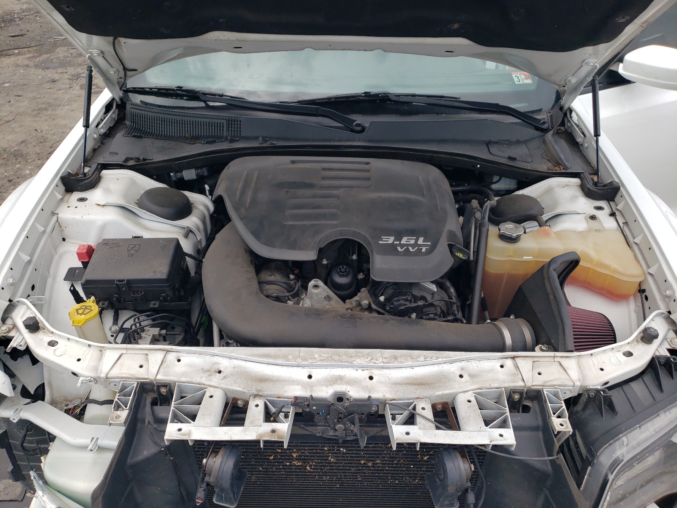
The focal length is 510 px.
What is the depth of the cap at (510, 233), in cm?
126.3
